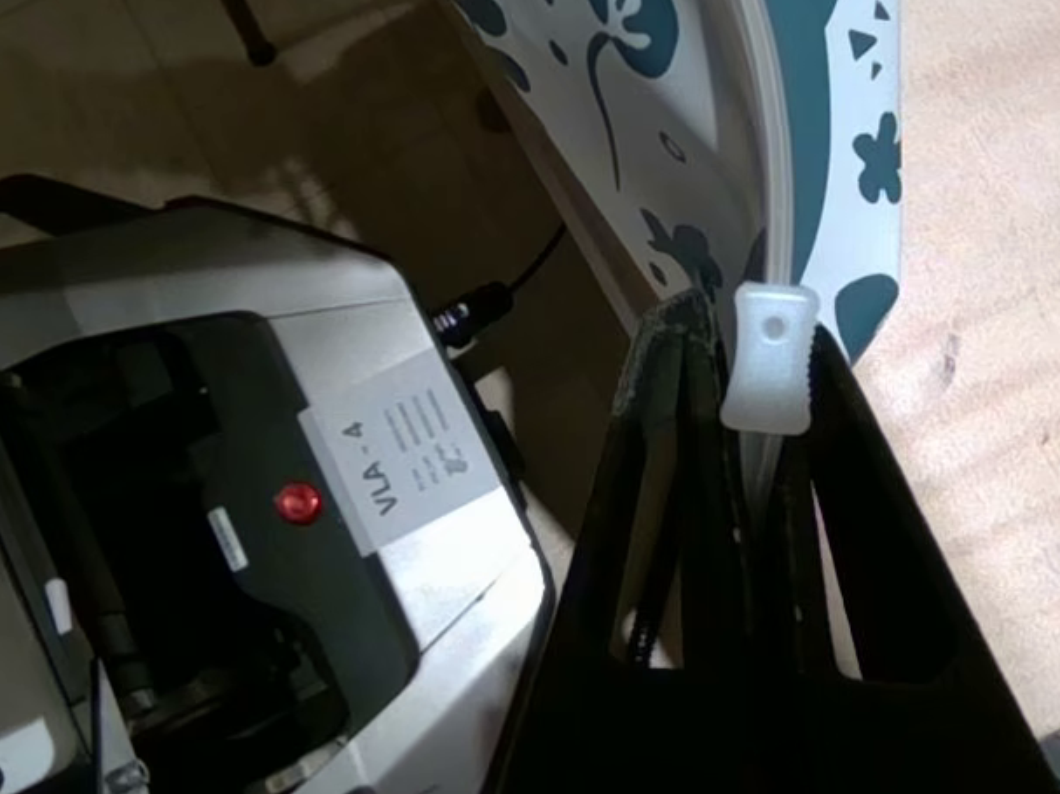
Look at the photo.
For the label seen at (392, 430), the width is 10.1 cm.
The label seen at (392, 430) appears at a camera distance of 72.0 cm.
